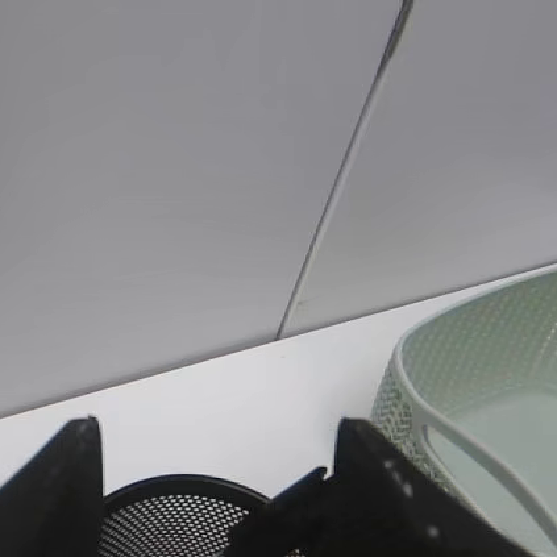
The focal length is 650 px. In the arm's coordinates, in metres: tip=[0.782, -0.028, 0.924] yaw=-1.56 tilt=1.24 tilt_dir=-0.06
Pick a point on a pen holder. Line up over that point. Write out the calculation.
Pen holder: at (178, 528)
Spot straight below the gripper: below the image
Error right in the image ≈ 0.006 m
Error up in the image ≈ 0.035 m
Image right, in the arm's axes = (cos(yaw), sin(yaw)) = (cos(-1.56), sin(-1.56)) = (0.011, -1.000)
Image up, in the arm's axes = (-sin(yaw), cos(yaw)) = (1.000, 0.011)
Move = error right × image right + error up × image up = 0.006 × (0.011, -1.000) + 0.035 × (1.000, 0.011) = (0.035, -0.006) m
Target = tip + move = (0.782, -0.028) + (0.035, -0.006) = (0.817, -0.034) m
Length of the move = √(0.035² + (-0.006)²) = 0.036 m
Lined up before moving (within 0.02 m)? 0.036 ≥ 0.02, so no
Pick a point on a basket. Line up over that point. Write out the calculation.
Basket: at (519, 382)
Spot straight below the gripper: below the image
Error right in the image ≈ 0.225 m
Error up in the image ≈ 0.202 m
Image right, in the arm's axes = (cos(yaw), sin(yaw)) = (cos(-1.56), sin(-1.56)) = (0.011, -1.000)
Image up, in the arm's axes = (-sin(yaw), cos(yaw)) = (1.000, 0.011)
Move = error right × image right + error up × image up = 0.225 × (0.011, -1.000) + 0.202 × (1.000, 0.011) = (0.204, -0.223) m
Target = tip + move = (0.782, -0.028) + (0.204, -0.223) = (0.986, -0.251) m
Length of the move = √(0.204² + (-0.223)²) = 0.302 m
Lined up before moving (within 0.02 m)? 0.302 ≥ 0.02, so no
